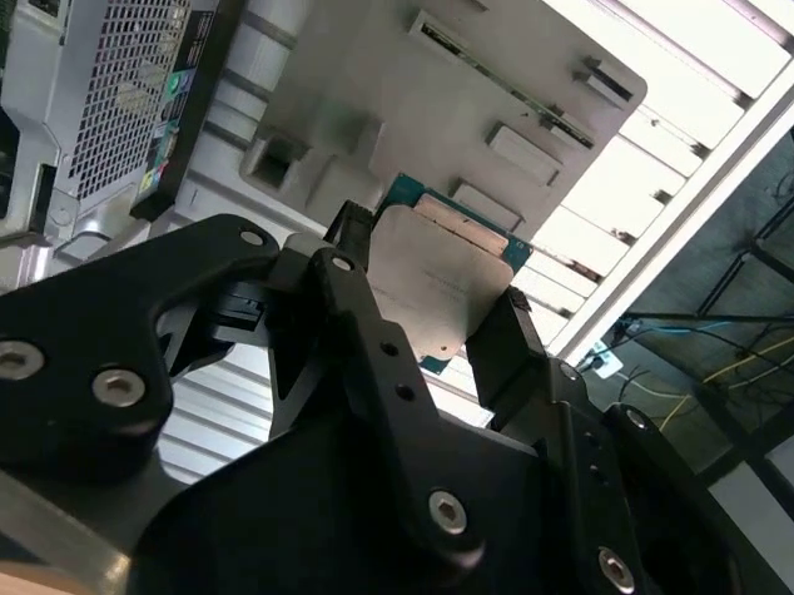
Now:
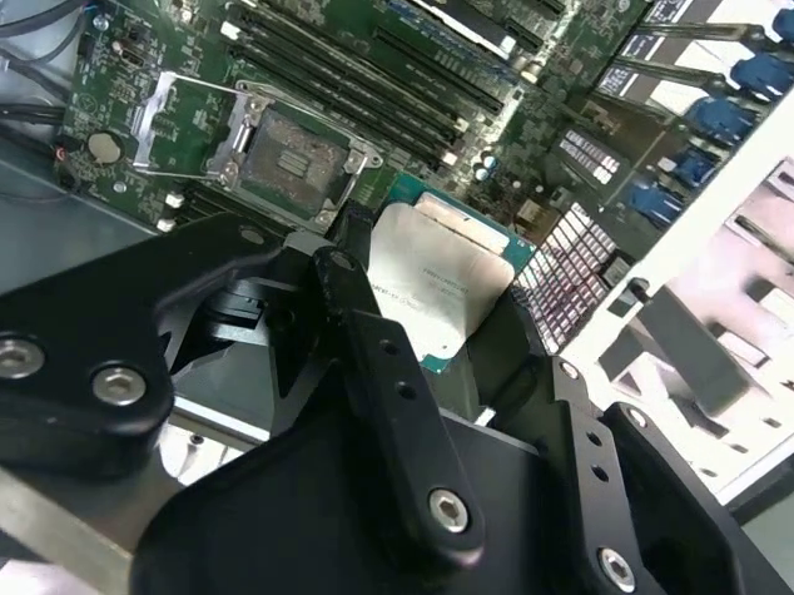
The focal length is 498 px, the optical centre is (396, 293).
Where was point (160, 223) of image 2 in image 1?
out of view
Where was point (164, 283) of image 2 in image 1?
on the gripper
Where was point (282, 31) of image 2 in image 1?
out of view
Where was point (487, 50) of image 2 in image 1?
out of view
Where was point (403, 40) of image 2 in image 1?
out of view
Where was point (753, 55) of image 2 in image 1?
out of view
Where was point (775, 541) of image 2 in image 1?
hidden
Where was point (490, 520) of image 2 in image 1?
on the gripper
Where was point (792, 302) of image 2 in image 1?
[527, 145]
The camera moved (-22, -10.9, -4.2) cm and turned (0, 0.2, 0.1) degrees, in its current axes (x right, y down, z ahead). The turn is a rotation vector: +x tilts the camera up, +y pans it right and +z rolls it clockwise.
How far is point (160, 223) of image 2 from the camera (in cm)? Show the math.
In image 1: out of view, so can't triangulate
Estimated depth ≈ 33.6 cm
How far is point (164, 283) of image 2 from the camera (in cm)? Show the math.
In image 1: it moves with the camera, so can't triangulate
Estimated depth ≈ 8.3 cm
